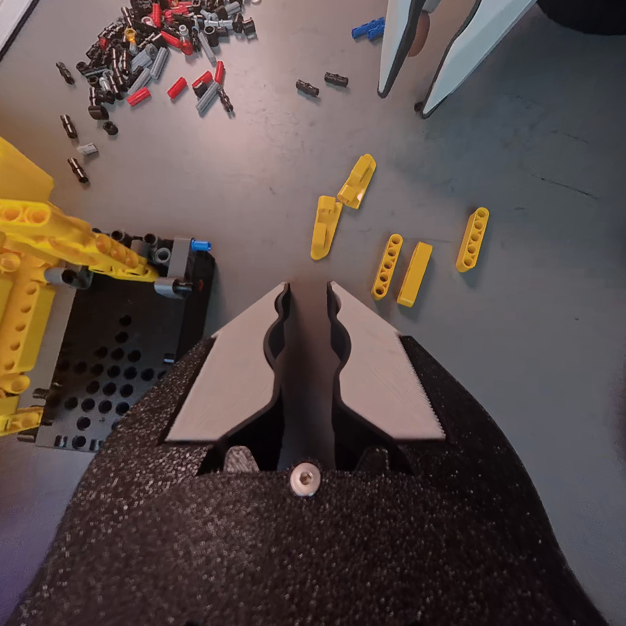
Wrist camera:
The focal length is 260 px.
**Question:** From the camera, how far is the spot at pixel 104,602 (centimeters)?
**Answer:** 3.8 centimetres

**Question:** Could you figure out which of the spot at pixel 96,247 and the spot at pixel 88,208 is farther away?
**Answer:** the spot at pixel 88,208

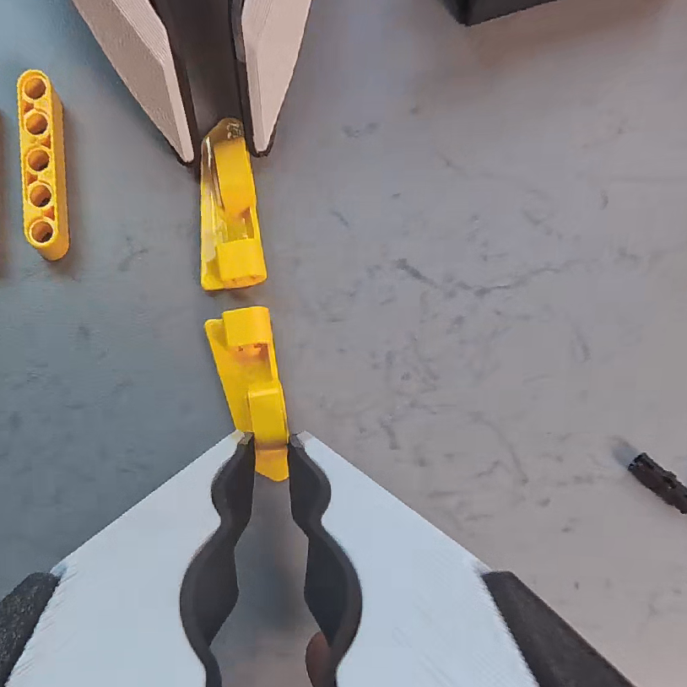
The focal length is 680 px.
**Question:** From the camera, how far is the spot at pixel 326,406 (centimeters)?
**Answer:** 15.9 centimetres

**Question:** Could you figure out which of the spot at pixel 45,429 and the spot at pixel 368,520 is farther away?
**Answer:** the spot at pixel 45,429

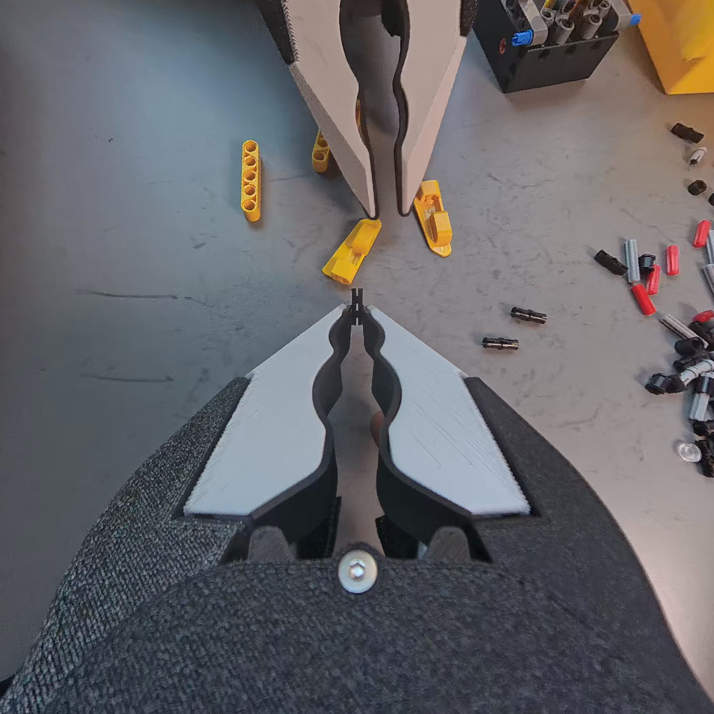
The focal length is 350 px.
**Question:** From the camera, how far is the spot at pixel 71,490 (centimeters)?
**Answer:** 14.0 centimetres

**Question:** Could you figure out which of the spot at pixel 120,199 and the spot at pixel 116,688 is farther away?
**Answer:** the spot at pixel 120,199

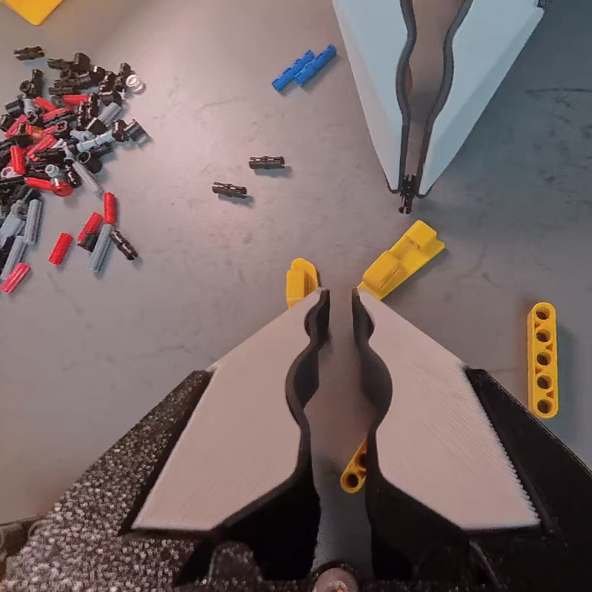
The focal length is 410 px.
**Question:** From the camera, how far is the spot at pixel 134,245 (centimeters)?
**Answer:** 20.7 centimetres

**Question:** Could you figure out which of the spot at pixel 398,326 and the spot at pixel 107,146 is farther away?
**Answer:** the spot at pixel 107,146

